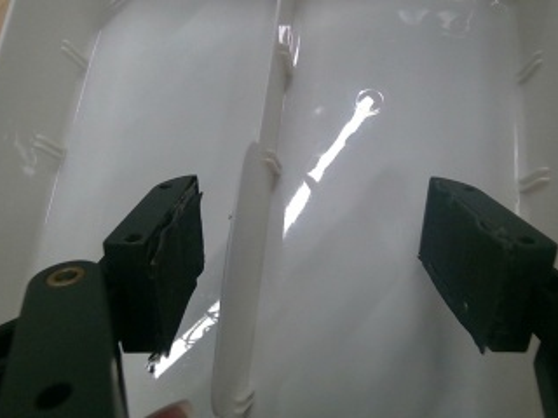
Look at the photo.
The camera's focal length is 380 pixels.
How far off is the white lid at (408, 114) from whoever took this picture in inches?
roughly 5.2 inches
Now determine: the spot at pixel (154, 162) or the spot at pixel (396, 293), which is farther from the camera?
the spot at pixel (154, 162)
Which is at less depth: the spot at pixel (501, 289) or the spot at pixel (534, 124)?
the spot at pixel (501, 289)
